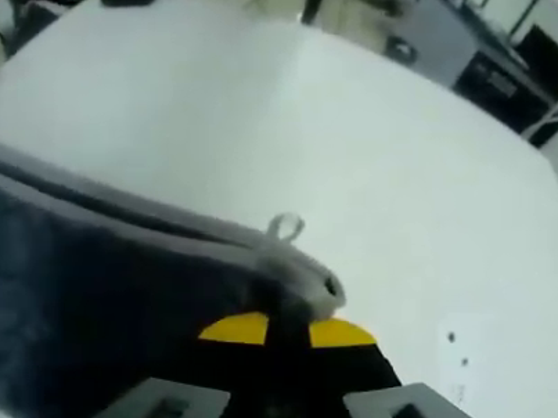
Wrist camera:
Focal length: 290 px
Prompt: How far from the point at (57, 53) is the point at (378, 38) (millimeters)?
Response: 2691

Prompt: If you measured straight from the point at (121, 86) to the point at (204, 86) with a ruler, what would you get (millimeters)?
Response: 93

Prompt: How far from the camera would you say the point at (204, 86) is (millimeters)?
Response: 293

Prompt: how much further back is the point at (392, 50) compared to the point at (241, 166)
Give it in millimeters.
Response: 1599

Prompt: What distance separates the point at (409, 132) from the camera (millimeters)?
Response: 364

Prompt: Determine whether the point at (378, 38) or the point at (57, 53) is closer to the camera.
Response: point at (57, 53)

Prompt: How far into the scene is the point at (121, 86), counting from the camera (millimeters)?
Response: 260

Prompt: Distance between the point at (392, 50) and the point at (409, 132) please
Give it in millimeters.
Response: 1958

